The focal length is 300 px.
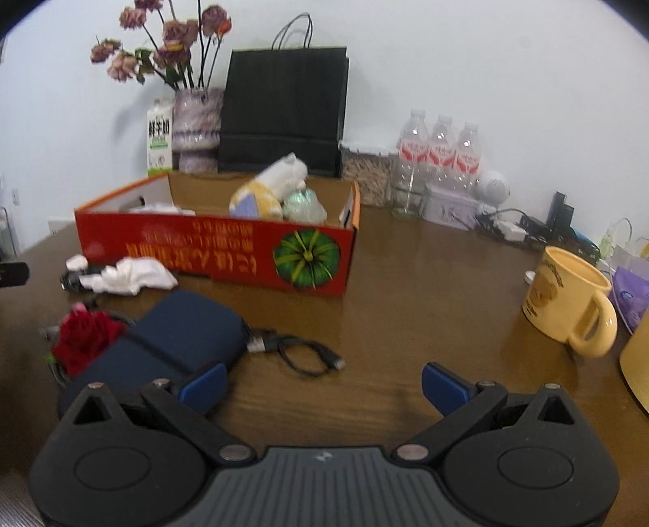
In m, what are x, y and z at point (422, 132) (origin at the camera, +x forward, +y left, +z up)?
(0.560, -0.207, 0.343)

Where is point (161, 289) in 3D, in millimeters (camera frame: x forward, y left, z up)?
(262, 159, 3)

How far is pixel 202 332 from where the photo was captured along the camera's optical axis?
0.181 meters

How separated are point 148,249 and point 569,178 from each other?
900 mm

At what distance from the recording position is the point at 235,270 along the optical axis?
0.906 ft

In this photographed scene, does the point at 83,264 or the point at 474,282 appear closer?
the point at 83,264

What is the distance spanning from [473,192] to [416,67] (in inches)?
12.46

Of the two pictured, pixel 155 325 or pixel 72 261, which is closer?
pixel 155 325

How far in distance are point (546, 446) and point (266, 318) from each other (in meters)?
0.224

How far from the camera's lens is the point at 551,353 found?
238mm

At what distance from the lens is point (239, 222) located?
0.815ft

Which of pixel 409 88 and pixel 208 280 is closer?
pixel 208 280

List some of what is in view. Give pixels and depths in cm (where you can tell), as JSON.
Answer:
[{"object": "red plush flower", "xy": [83, 341], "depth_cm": 14.7}, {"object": "dark blue case", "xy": [178, 337], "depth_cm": 17.0}, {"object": "clear tub", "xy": [367, 172]}, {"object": "whole yellow mug", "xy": [568, 304], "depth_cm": 23.5}]

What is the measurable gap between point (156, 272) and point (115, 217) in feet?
0.279

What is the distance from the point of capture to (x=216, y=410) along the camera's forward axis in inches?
6.52

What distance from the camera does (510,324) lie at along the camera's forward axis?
277 mm

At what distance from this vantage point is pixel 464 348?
23.9 centimetres

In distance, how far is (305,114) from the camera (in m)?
0.512
